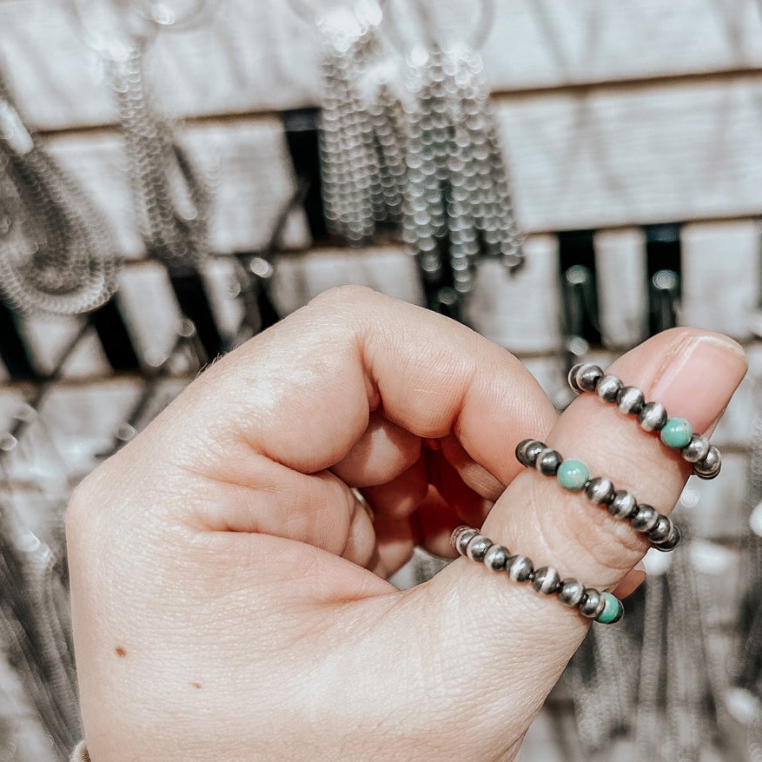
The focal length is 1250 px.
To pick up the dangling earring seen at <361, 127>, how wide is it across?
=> 35 millimeters
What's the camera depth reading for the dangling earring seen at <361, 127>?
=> 506 millimeters
